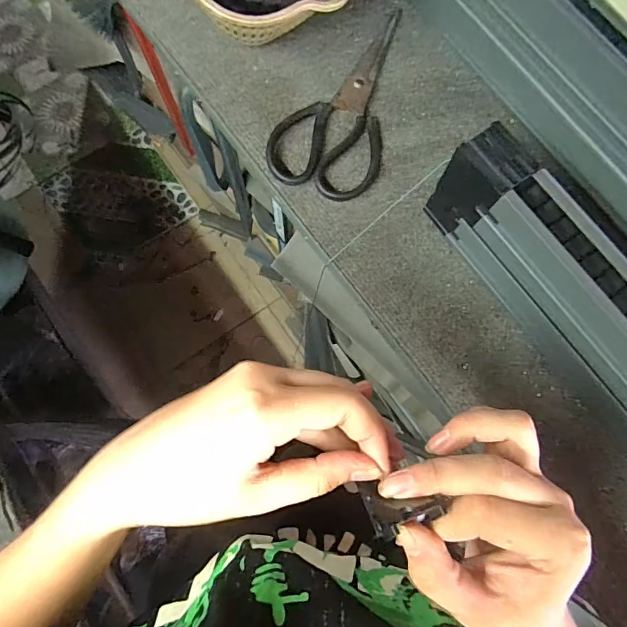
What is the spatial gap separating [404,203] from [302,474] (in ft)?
0.941

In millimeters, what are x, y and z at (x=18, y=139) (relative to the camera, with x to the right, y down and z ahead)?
(-1144, -674, 1667)

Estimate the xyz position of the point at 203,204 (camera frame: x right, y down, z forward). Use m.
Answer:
(-0.384, -0.379, 1.513)

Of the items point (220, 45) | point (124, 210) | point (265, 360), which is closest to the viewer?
point (220, 45)

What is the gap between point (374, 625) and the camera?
24.1cm

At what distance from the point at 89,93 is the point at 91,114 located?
0.259 feet

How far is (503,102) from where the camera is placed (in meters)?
0.447

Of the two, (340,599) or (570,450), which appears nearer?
(340,599)

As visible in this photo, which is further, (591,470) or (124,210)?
(124,210)

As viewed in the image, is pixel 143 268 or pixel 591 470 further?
pixel 143 268

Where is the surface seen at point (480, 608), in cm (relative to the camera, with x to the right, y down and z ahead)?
(7.4, 13.1, 19.8)

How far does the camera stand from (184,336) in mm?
1498

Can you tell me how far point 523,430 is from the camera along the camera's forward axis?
0.212 metres

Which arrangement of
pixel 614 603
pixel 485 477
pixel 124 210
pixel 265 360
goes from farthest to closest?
pixel 124 210 > pixel 265 360 > pixel 614 603 > pixel 485 477

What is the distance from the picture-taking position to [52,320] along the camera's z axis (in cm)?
135.2

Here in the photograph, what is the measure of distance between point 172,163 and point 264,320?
700mm

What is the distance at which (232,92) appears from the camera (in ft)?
1.405

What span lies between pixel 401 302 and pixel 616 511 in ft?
0.776

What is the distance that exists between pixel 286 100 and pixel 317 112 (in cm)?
3.6

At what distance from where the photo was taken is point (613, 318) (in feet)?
0.964

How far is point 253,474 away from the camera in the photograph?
19.9cm

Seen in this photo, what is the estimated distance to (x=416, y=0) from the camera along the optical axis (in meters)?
0.466

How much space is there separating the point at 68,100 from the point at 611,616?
2.144 metres
